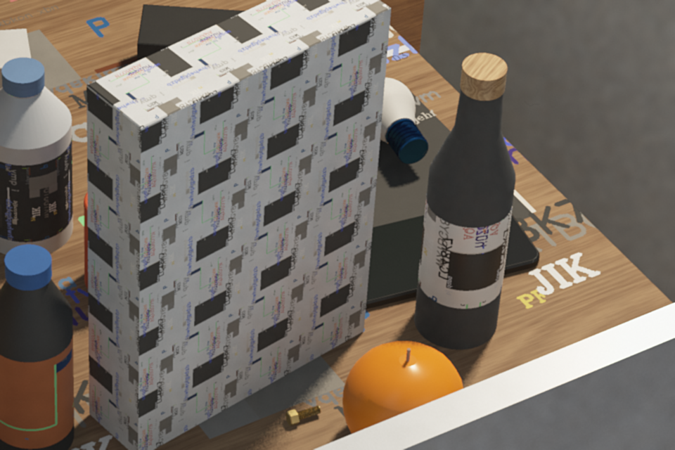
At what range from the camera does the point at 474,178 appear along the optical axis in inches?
70.86

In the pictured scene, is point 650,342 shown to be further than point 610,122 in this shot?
No

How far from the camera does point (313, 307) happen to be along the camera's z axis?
6.050 feet

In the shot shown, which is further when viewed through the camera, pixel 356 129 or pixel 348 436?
pixel 356 129

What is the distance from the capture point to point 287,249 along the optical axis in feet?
5.853

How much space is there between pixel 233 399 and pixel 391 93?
1.059ft

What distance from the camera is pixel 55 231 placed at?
1941 mm

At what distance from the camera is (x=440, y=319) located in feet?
6.173

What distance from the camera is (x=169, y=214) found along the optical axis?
1676 millimetres

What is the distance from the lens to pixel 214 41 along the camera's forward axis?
168.0 centimetres

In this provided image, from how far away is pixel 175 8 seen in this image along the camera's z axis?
2107mm

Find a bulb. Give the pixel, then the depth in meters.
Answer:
(401,123), 2.031 meters

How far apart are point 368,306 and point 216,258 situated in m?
0.213

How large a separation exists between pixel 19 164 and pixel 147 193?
263 millimetres

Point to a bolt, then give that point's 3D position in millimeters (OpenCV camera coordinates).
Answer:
(300, 415), at (-25, 131, 1828)

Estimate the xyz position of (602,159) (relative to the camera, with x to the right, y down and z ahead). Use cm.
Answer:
(23.6, -5.9, 236.7)

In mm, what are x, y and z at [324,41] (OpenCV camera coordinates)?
(-8, -116, 1689)

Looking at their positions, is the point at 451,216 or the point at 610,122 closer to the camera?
the point at 451,216

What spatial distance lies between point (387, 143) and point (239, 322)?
0.323 metres
